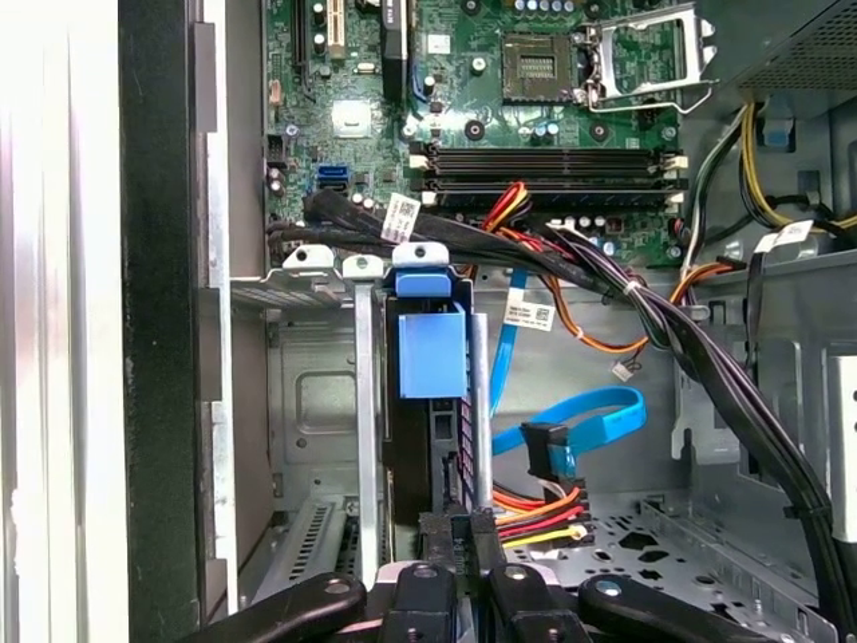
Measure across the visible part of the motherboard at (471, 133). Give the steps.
Physical size ≈ 24.2 cm
Edges: (267, 133), (678, 133)
Size in pixels = 678 - 267 = 411 px
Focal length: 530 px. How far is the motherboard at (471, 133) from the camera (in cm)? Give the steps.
Depth = focal length * physical size / size in pixels = 530 * 24.2 / 411 = 31.2 cm
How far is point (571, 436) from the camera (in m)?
0.199
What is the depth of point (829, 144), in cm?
33.8
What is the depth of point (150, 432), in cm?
14.1
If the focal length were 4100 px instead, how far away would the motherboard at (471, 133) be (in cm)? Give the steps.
Depth = focal length * physical size / size in pixels = 4100 * 24.2 / 411 = 241.4 cm
